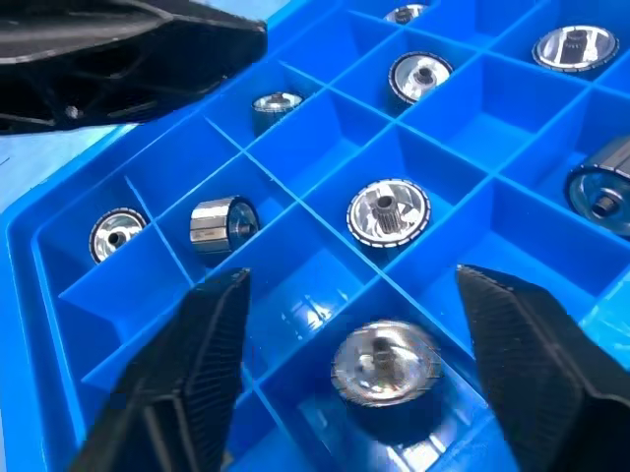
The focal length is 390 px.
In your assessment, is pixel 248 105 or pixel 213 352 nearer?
pixel 213 352

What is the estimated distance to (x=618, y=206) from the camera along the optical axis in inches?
5.39

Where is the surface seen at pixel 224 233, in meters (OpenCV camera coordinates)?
(-0.038, -0.001, 0.172)

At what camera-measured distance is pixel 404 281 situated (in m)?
0.147

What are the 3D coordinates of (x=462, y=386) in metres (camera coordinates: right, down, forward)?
(0.053, 0.053, 0.136)

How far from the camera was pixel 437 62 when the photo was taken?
0.199 m

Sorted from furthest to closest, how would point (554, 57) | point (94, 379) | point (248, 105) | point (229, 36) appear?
point (248, 105) > point (554, 57) > point (94, 379) > point (229, 36)

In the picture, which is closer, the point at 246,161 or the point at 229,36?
the point at 229,36

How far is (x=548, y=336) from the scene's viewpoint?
0.066 m

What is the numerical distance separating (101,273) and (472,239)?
16.4cm

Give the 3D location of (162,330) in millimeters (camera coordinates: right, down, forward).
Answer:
(-27, 18, 72)

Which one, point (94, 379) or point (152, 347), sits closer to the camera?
point (152, 347)

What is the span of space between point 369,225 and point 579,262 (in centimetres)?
7.7

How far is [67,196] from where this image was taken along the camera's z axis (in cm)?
20.0

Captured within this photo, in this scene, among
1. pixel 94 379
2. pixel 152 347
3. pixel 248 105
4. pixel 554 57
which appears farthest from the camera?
pixel 248 105

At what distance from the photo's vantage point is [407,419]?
0.121 m

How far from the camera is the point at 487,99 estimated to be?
0.635ft

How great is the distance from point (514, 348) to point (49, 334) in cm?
16.2

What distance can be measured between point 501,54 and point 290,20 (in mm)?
116

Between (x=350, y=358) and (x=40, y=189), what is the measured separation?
0.593ft

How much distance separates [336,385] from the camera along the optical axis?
4.82 inches

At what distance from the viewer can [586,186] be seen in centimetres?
14.4
